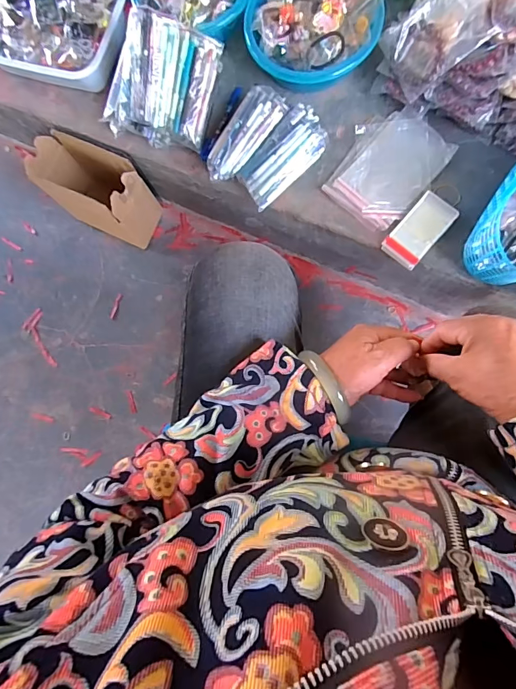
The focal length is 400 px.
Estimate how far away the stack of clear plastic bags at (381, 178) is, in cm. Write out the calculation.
Opposite edges: (426, 119), (350, 214)
Real size ≈ 20.6 cm
Size in the image = √((426 − 350)² + (214 − 119)²) = 122 px
Depth = focal length × real size ÷ size in the image = 400 × 20.6 ÷ 122 = 67.5 cm
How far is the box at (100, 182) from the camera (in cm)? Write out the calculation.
Opposite edges: (25, 157), (160, 220)
Real size ≈ 31.6 cm
Size in the image = √((160 − 25)² + (220 − 157)²) = 149 px
Depth = focal length × real size ÷ size in the image = 400 × 31.6 ÷ 149 = 84.8 cm
